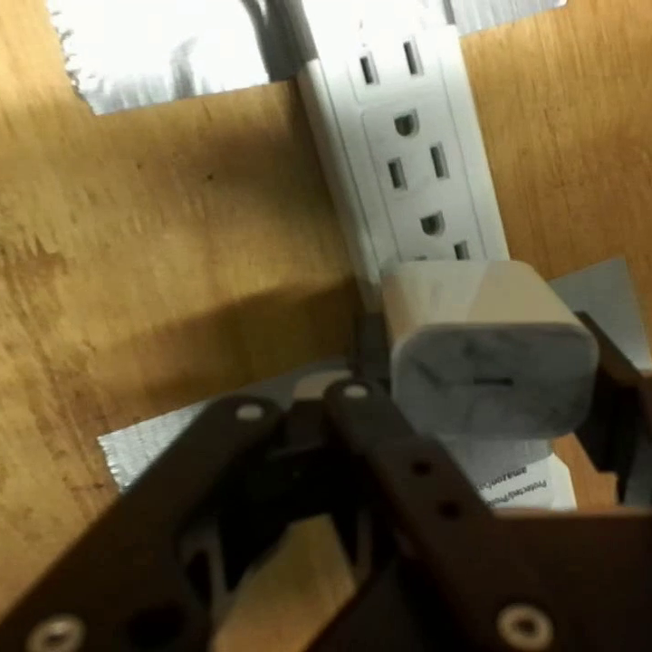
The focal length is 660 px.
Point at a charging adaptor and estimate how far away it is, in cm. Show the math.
Pixel: (487, 354)
Edge pixels: (390, 351), (598, 349)
Apparent size = √((598 − 390)² + (351 − 349)²) = 208 px
True size ≈ 4.3 cm
Depth = focal length × true size / apparent size = 660 × 4.3 / 208 = 13.6 cm
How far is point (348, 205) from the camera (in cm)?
18.5
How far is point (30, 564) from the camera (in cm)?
21.1
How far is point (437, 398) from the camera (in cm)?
14.4
